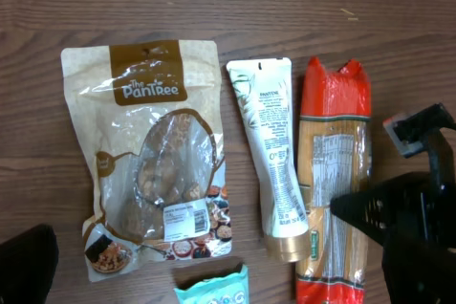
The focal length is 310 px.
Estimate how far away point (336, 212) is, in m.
0.330
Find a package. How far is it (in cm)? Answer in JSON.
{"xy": [142, 88], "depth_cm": 29.7}
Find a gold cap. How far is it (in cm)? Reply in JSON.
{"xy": [289, 249], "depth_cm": 31.0}
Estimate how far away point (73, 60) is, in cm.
29.1
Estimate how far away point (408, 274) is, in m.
0.076
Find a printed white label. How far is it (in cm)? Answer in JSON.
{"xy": [185, 216], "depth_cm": 31.4}
